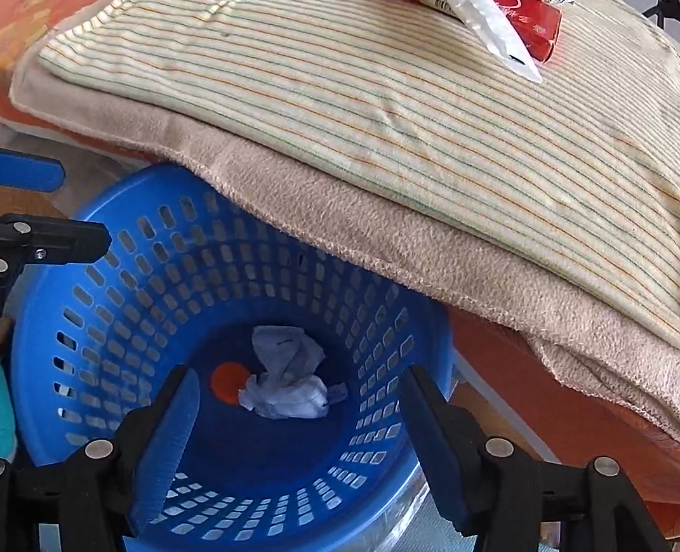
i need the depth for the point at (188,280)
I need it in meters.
0.335
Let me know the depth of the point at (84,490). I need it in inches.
2.2
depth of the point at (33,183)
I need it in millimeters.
152
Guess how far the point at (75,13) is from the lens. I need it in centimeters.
25.5
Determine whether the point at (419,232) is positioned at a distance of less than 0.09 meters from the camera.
No.
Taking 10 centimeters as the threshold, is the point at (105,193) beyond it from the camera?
Yes.
